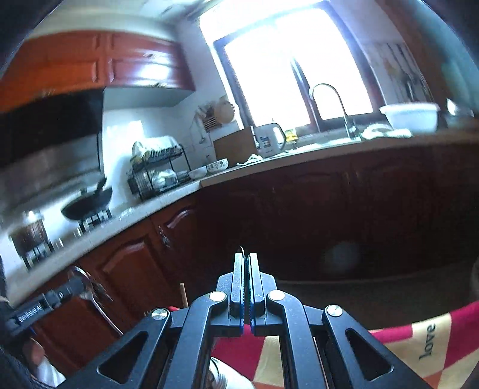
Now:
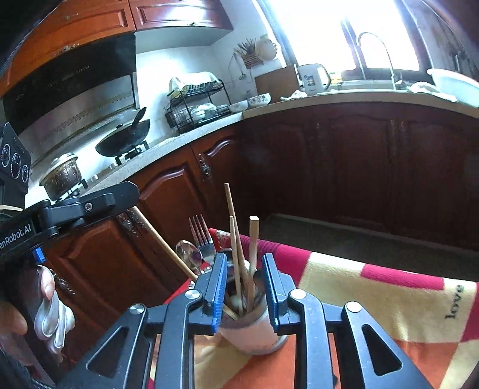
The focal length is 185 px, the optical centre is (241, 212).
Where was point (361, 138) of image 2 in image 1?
[318, 196]
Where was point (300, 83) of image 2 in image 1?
[256, 145]
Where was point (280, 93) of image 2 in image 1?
[237, 156]
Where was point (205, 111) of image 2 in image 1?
[165, 179]
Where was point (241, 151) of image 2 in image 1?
[201, 220]
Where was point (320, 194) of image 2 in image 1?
[282, 255]
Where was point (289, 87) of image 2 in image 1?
[245, 150]
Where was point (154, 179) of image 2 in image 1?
[116, 252]
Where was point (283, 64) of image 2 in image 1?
[241, 126]
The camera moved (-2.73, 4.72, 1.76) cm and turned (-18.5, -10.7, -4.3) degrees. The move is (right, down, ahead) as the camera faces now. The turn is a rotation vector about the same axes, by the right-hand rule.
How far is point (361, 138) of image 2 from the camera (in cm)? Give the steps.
Same point in image 1: (318, 196)
Lens distortion: too large to triangulate
Depth ≈ 63.9 cm
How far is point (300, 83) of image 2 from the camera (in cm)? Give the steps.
Same point in image 1: (256, 145)
Lens distortion: too large to triangulate
Depth ≈ 105.7 cm
